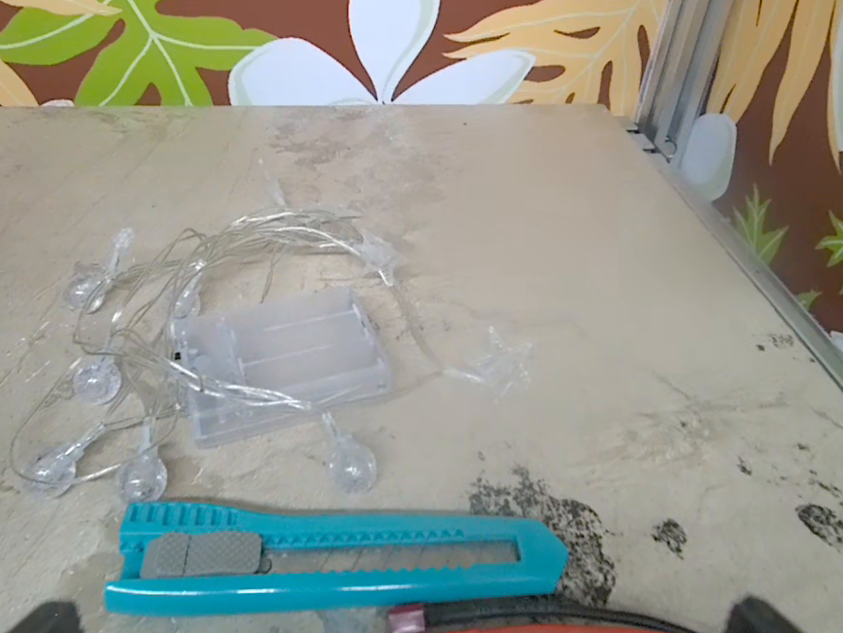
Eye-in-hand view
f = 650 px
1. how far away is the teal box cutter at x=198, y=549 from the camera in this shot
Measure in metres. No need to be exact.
The depth is 0.20 metres.
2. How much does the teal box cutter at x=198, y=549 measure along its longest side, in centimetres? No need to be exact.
About 14 centimetres, I think.
